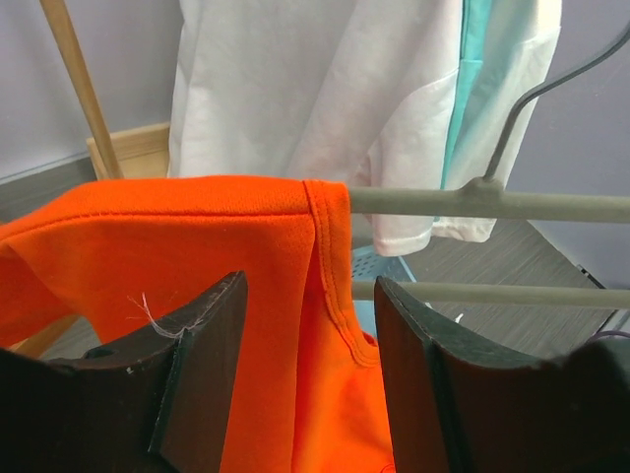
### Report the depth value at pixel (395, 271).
0.544 m, roughly.

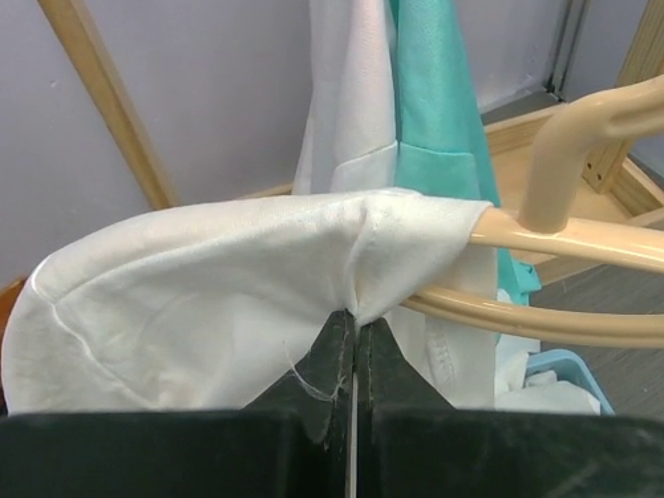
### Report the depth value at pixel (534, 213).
0.105 m, roughly.

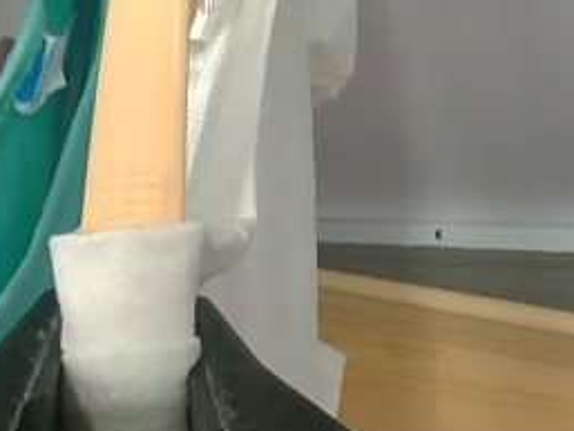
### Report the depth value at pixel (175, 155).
0.119 m, roughly.

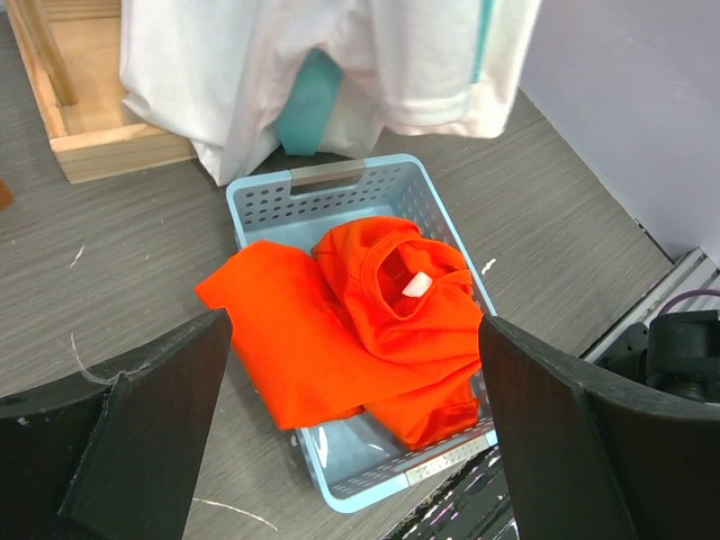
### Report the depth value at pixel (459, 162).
0.609 m, roughly.

